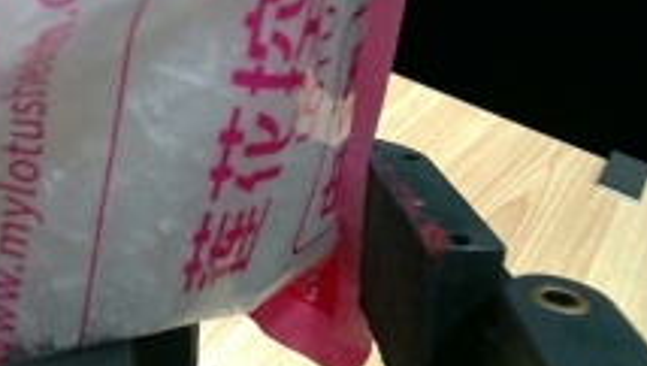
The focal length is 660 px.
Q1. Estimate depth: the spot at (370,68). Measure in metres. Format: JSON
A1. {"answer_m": 0.083}

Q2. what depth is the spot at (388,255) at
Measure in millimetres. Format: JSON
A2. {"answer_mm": 88}

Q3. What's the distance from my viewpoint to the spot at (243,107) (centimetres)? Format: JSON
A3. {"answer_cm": 6.3}

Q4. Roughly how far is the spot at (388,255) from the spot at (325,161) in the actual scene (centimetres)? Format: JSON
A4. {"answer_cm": 1.7}

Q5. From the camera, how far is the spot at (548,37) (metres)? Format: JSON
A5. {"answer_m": 0.539}

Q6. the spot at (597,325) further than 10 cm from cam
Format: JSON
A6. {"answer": false}

